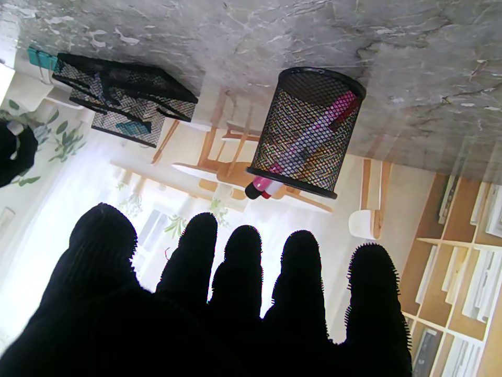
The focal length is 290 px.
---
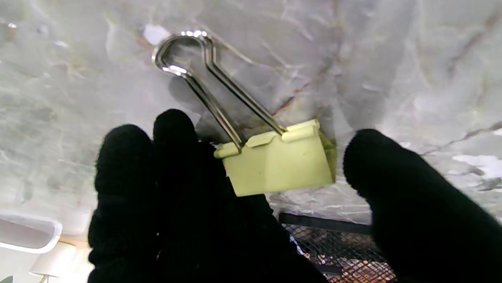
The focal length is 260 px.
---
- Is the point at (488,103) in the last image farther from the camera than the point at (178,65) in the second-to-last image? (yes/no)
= no
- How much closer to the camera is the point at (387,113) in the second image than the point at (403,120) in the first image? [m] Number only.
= 0.207
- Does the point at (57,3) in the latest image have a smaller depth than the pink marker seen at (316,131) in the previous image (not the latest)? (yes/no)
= yes
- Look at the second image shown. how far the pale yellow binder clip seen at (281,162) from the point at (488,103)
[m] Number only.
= 0.073
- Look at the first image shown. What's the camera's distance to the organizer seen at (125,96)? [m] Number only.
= 0.418
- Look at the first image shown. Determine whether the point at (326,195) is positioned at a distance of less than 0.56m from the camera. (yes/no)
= yes
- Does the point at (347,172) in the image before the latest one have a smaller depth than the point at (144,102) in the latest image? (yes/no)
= no
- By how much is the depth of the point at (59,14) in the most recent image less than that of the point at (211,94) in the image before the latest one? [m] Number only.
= 0.336
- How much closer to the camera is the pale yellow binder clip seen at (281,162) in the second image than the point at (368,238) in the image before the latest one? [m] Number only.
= 0.380
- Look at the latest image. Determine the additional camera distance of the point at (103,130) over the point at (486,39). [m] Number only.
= 0.067
